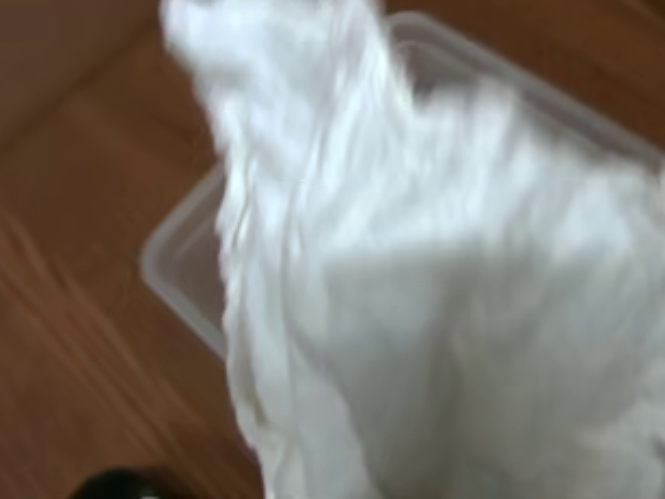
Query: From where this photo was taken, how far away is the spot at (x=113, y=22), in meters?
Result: 0.552 m
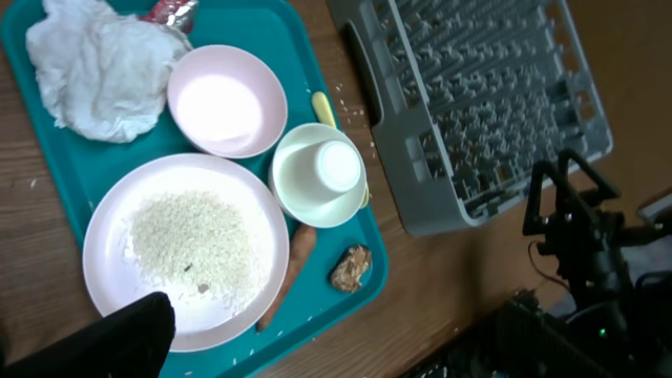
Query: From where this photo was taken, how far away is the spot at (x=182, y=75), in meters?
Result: 0.331 m
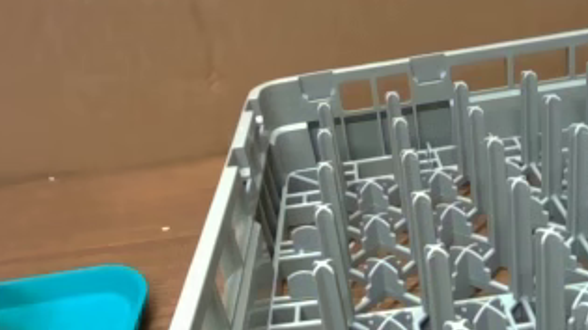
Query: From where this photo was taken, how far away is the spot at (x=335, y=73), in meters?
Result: 0.523 m
